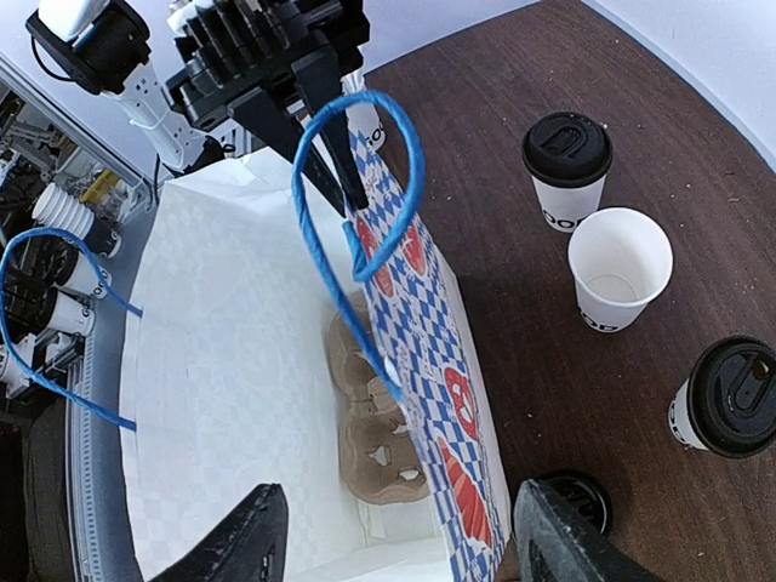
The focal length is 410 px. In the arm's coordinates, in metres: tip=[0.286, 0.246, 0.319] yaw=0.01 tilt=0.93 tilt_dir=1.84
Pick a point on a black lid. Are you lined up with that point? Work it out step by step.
Black lid: at (566, 148)
Spot straight below the gripper: (507, 484)
Gap right in the image ≈ 0.103 m
Gap up in the image ≈ 0.270 m
Image right, in the arm's axes = (cos(yaw), sin(yaw)) = (cos(0.01), sin(0.01)) = (1.000, 0.010)
Image up, in the arm's axes = (-sin(yaw), cos(yaw)) = (-0.010, 1.000)
Move = gap right * image right + gap up * image up = 0.103 * (1.000, 0.010) + 0.270 * (-0.010, 1.000) = (0.100, 0.271) m
New position = tip + move = (0.286, 0.246) + (0.100, 0.271) = (0.386, 0.517) m
Distance to move = sqrt(0.100^2 + 0.271^2) = 0.289 m
Lined up (within 0.02 m)? 0.289 >= 0.02, so no
